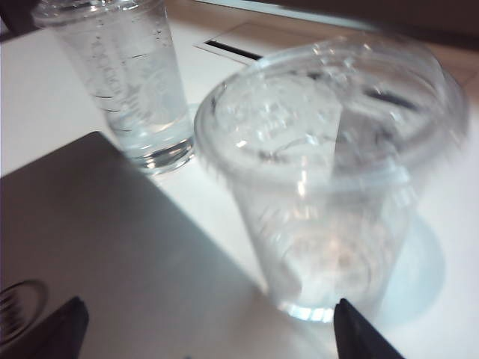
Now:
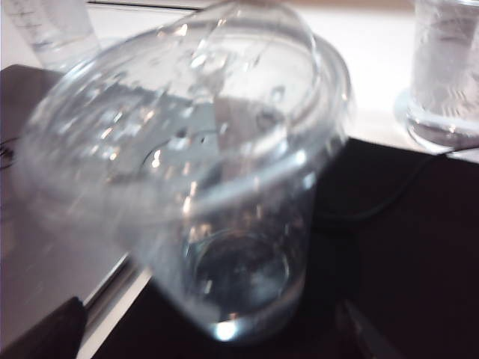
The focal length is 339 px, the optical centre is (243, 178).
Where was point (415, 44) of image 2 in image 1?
out of view
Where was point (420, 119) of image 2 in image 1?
out of view
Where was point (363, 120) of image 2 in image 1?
out of view
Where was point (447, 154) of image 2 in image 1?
out of view
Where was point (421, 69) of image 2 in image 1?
out of view
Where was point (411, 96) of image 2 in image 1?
out of view
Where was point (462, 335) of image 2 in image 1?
out of view
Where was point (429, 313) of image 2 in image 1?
out of view
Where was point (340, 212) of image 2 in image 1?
out of view
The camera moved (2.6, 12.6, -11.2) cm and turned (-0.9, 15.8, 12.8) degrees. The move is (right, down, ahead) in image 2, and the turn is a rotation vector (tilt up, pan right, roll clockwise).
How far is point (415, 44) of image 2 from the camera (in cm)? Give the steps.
Same point in image 1: out of view, so can't triangulate
Estimated depth ≈ 20.7 cm
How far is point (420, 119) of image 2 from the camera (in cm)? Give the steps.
Same point in image 1: out of view, so can't triangulate
Estimated depth ≈ 23.0 cm
